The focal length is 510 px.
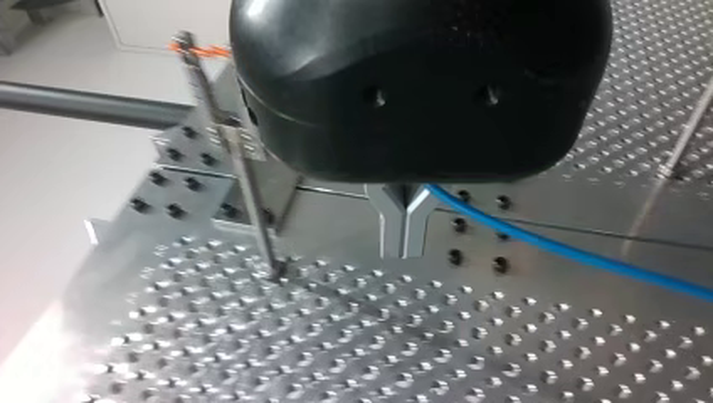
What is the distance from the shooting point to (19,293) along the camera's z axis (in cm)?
124.2

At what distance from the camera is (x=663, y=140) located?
0.437 m

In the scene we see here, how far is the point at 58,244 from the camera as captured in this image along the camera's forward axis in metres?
1.339

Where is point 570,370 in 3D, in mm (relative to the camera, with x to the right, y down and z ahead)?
(122, 91, 297)

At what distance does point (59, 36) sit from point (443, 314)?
2.197 metres

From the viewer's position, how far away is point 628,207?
384mm

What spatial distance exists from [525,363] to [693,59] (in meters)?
0.406

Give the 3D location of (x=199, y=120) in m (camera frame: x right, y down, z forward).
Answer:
(-0.147, -0.085, 0.468)

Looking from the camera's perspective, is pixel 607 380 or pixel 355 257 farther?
pixel 355 257

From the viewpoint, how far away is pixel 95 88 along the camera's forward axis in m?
1.747

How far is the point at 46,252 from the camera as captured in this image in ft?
4.333

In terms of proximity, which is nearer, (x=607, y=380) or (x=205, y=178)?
(x=607, y=380)

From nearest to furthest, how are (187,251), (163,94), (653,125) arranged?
(187,251)
(653,125)
(163,94)

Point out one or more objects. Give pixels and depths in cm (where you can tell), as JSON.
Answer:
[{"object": "blue cable", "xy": [570, 252]}, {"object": "post", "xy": [244, 177], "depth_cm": 28.2}]

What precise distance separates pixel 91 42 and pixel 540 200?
204.6 centimetres

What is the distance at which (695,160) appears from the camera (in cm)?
41.6

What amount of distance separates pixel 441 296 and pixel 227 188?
0.189 meters

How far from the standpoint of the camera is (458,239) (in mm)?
366
